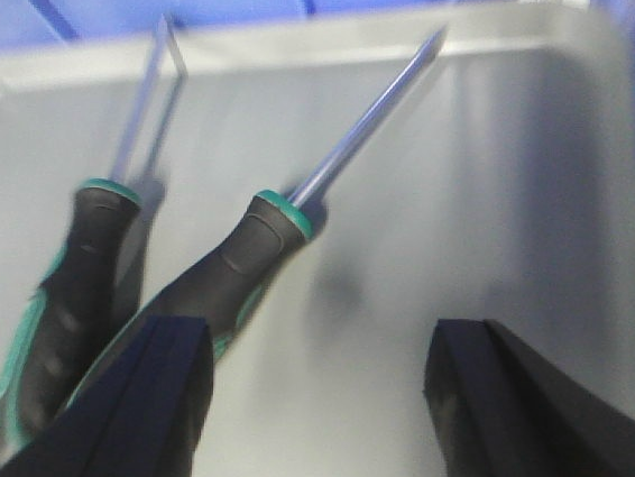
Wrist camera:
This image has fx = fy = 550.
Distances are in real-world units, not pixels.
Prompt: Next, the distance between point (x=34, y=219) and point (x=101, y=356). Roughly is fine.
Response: About 11 centimetres.

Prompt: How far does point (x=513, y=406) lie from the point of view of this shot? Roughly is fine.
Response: Around 9 centimetres.

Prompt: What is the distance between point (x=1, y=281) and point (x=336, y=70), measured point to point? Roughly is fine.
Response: Somewhere around 18 centimetres.

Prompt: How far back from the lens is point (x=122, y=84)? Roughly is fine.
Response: Depth: 30 centimetres.

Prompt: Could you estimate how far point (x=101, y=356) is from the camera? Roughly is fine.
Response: The depth is 20 centimetres.

